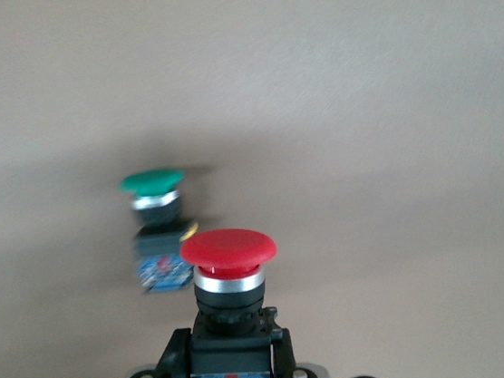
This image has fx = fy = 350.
The depth of the green button near (156, 181) relative to the red button near (228, 253), from the camera's perspective: farther.
The direction the green button near (156, 181) must move sideways to be horizontally centred in the image is right.
In image terms, the vertical direction the red button near (228, 253) must move to reach the green button near (156, 181) is up.
